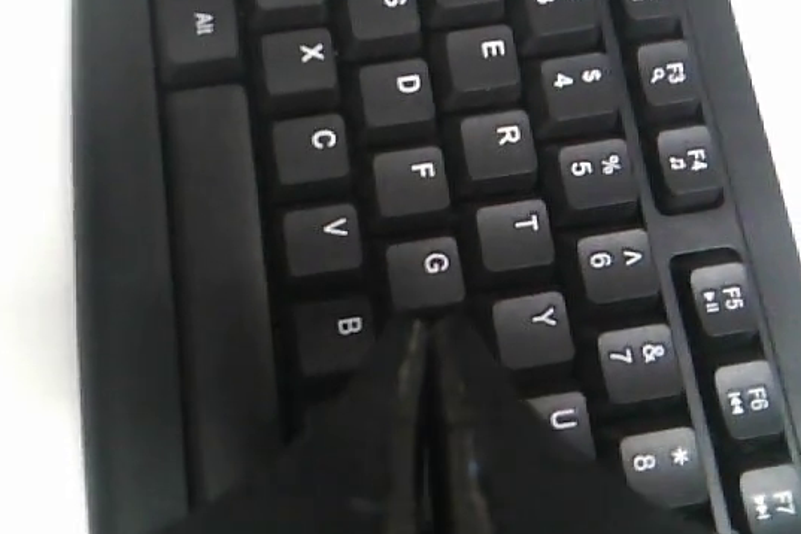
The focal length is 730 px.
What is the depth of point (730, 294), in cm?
14.5
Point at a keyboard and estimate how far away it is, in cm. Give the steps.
Position in the image: (372, 99)
Edges: (78, 234), (791, 234)
Size in the image = 791 - 78 = 713 px
Real size ~ 14.5 cm
Depth = focal length * real size / size in the image = 730 * 14.5 / 713 = 14.8 cm
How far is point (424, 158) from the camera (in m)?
0.15
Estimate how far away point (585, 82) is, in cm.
15.4
